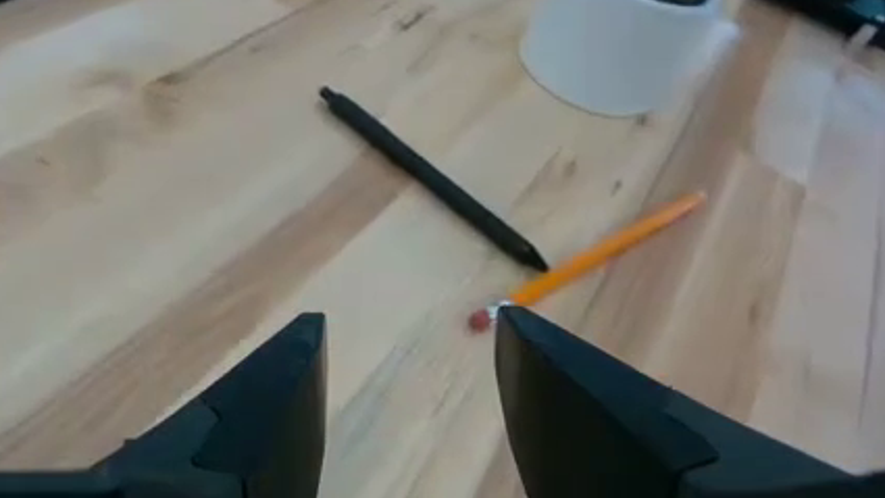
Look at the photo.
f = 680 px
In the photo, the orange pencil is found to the right of the gripper.
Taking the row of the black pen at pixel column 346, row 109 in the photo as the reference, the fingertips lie below it.
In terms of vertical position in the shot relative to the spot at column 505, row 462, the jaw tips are further up.
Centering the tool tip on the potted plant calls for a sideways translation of 142 millimetres to the right.
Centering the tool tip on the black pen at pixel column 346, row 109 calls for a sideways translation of 11 millimetres to the left.
